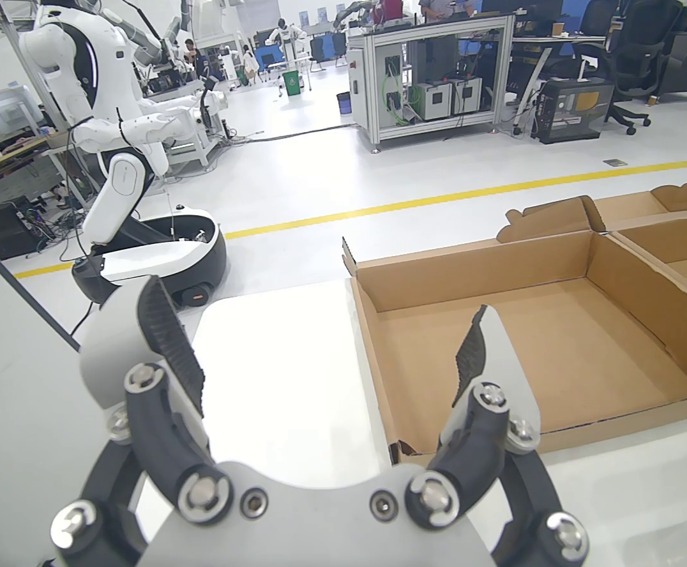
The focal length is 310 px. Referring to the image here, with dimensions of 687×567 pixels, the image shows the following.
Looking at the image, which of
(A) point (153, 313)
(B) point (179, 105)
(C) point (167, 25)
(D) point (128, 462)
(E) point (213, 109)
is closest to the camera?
(D) point (128, 462)

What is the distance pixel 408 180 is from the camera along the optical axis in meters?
2.336

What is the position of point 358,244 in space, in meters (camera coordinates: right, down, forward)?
(0.086, -0.227, 1.797)

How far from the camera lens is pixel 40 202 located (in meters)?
2.753

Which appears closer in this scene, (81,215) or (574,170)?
(574,170)

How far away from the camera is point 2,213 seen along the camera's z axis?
2.097 m

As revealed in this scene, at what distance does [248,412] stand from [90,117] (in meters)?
1.251

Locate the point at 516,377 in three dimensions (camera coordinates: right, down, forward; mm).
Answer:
(51, 28, 93)

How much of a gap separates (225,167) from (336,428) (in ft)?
11.030

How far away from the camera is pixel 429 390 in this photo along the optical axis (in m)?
0.322

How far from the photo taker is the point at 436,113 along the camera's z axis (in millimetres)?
2757

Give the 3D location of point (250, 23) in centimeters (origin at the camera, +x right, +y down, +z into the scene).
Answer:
(-170.3, -481.8, 540.8)

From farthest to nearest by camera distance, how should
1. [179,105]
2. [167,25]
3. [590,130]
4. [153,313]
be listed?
1. [167,25]
2. [590,130]
3. [179,105]
4. [153,313]

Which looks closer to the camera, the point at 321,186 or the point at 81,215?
the point at 321,186

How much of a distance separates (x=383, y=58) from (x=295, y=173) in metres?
1.151

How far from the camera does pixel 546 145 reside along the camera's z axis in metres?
2.563

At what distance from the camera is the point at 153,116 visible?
0.984 meters

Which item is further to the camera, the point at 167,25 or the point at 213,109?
the point at 167,25

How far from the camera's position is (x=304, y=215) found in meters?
2.132

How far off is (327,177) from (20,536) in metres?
2.575

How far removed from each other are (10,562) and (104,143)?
46.15 inches

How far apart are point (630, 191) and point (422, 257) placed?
2.301 meters

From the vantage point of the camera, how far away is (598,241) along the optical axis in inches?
15.61
